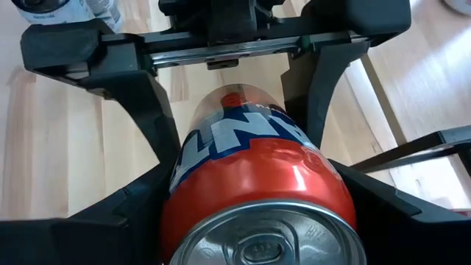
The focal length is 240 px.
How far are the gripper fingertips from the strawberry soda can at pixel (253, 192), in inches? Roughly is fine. 2 in
